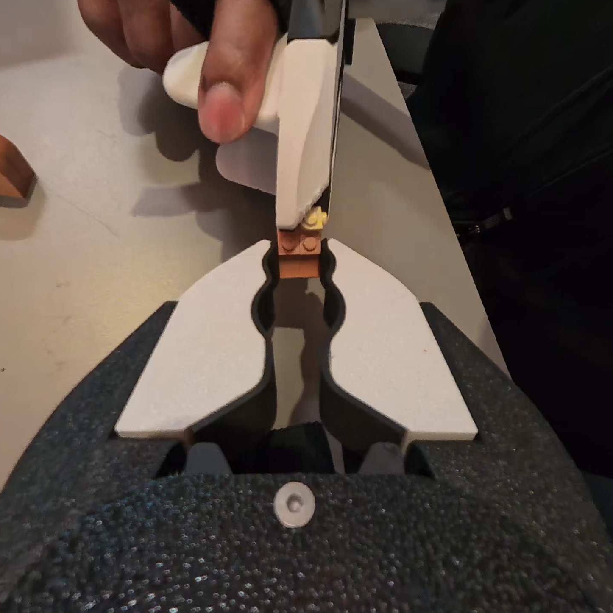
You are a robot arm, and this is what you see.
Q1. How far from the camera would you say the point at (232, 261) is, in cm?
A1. approximately 10.9 cm

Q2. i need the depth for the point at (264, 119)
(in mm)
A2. approximately 102 mm

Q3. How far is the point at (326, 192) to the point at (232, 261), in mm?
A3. approximately 62 mm

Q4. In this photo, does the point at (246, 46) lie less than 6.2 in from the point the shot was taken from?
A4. yes

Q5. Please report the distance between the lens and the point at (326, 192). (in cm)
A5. approximately 14.7 cm

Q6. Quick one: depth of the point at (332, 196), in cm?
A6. approximately 20.4 cm

